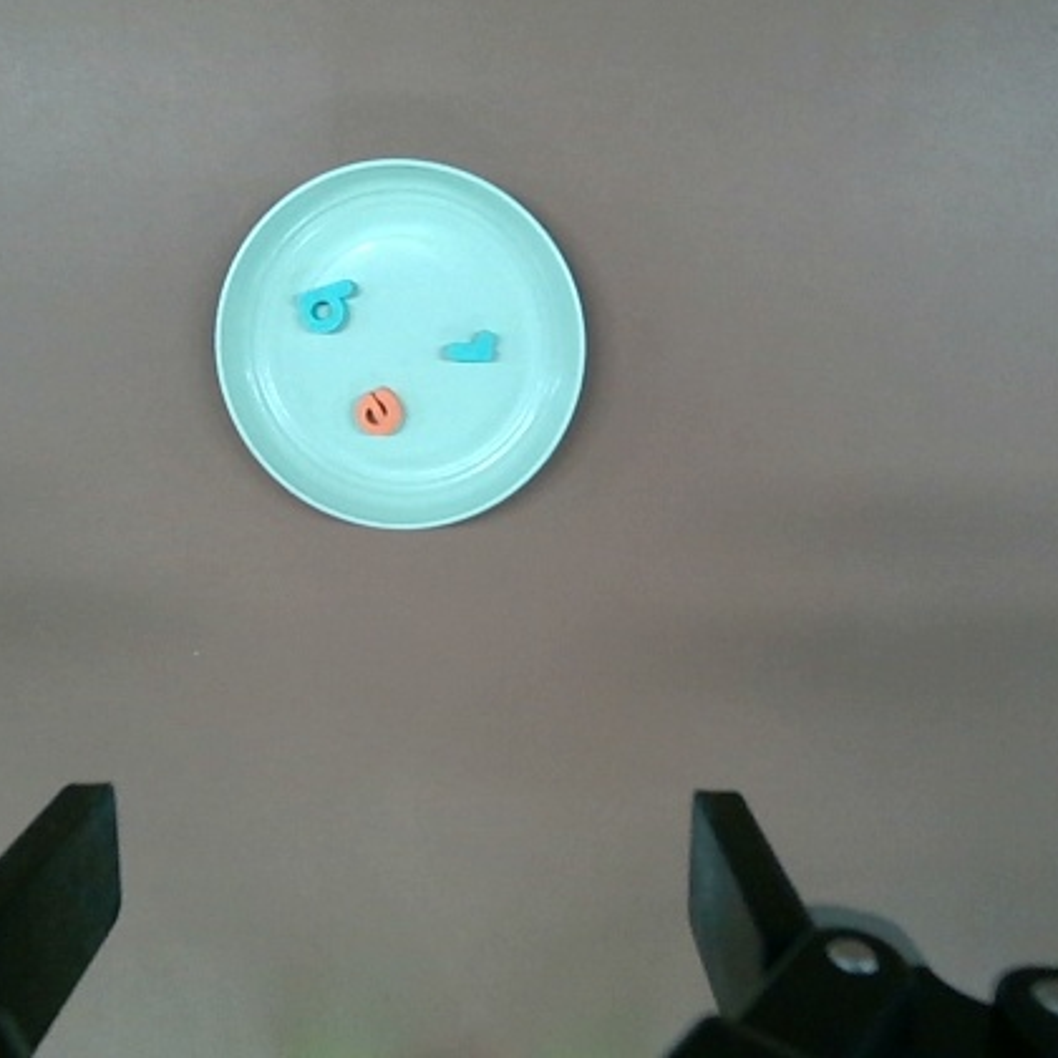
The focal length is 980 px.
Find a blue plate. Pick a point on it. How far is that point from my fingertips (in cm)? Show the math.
Where the fingertips would meet: at (413, 812), depth ≈ 16.4 cm
Blue plate: at (447, 258), depth ≈ 53.2 cm
Forward = object depth − fingertip depth = 53.2 − 16.4 = 36.8 cm
Right of the fingertips ≈ -0.6 cm
Down from the fingertips ≈ -16.8 cm
Straight-line distance = √(forward² + right² + down²) = √(36.8² + (-0.6)² + (-16.8)²) = 40.5 cm
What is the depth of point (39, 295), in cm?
55.1
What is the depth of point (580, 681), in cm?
58.1
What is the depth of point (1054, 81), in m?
0.507
